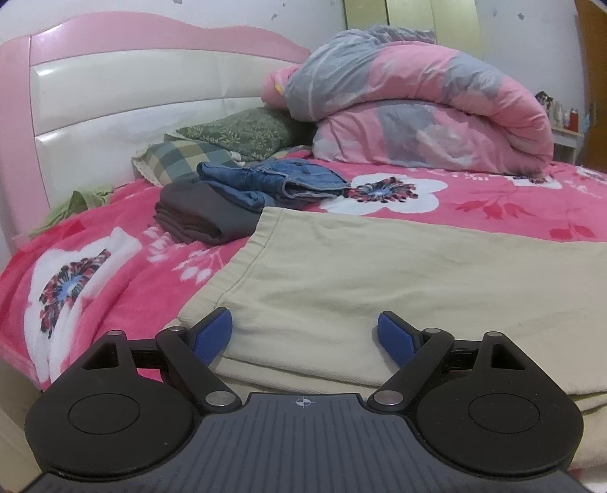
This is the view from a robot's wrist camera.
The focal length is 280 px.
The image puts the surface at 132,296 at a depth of 9 inches.
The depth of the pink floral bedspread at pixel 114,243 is 12 inches.
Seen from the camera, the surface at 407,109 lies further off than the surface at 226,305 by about 18 inches.
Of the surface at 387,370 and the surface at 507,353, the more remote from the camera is the surface at 387,370.
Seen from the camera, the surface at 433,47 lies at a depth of 22 inches.
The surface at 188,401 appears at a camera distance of 2 inches.
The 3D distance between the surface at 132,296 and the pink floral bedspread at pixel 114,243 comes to 5 inches.
